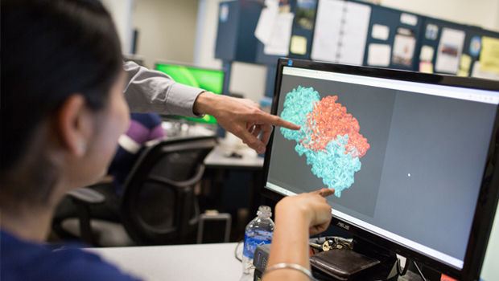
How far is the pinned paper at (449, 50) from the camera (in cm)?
268.4
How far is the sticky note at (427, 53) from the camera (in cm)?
262.1
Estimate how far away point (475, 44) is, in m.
2.734
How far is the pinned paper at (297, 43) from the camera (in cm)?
227.3
